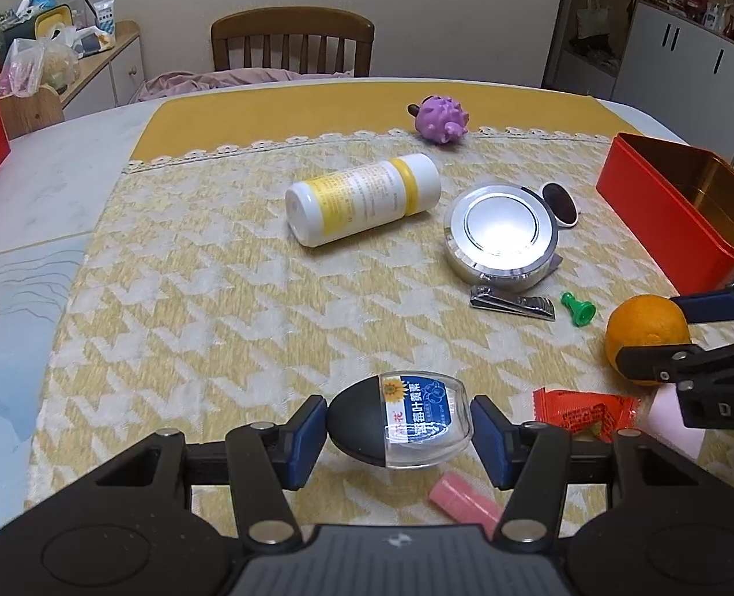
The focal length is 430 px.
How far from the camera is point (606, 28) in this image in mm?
2315

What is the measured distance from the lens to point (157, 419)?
0.658 ft

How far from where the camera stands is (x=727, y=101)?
4.660 ft

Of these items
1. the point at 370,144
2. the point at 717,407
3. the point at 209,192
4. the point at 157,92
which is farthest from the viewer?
the point at 157,92

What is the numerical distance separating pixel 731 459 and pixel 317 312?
0.28 metres

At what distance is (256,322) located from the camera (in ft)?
0.82

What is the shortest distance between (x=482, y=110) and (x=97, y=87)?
0.70m

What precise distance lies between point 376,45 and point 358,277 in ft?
3.63

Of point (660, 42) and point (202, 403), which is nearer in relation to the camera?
point (202, 403)

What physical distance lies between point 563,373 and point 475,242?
9.7 cm

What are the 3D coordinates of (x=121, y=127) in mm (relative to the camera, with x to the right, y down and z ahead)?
(-313, -215, 452)

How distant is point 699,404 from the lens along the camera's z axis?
0.13 m

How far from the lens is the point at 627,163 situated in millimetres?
330

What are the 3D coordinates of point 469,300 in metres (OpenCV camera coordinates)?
(0.063, 0.001, 0.262)

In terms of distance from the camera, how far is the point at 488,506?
16.5 centimetres

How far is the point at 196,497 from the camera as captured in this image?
0.571 ft

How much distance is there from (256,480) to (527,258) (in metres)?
0.22

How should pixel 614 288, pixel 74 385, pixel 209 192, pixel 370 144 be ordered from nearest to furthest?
pixel 74 385 → pixel 614 288 → pixel 209 192 → pixel 370 144

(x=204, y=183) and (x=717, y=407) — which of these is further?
(x=204, y=183)

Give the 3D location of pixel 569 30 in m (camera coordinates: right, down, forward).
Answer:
(1.450, -1.982, 2.468)

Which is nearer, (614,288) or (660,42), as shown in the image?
(614,288)

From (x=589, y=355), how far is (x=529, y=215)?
9.9cm

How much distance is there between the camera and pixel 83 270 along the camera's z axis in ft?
0.90
